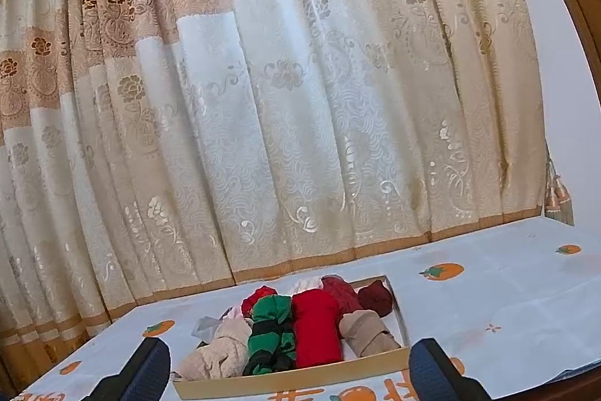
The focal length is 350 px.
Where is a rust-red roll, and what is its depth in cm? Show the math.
Pixel: (317, 310)
Edge pixels: (294, 329), (337, 326)
Span in the image = √((337 − 294)² + (329 − 326)²) = 43 px
Real span ≈ 5.7 cm
Distance from the camera = focal length × real span / span in the image = 350 × 5.7 / 43 = 46.4 cm
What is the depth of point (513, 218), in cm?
74.1
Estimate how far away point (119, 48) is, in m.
0.77
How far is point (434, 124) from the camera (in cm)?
70.1
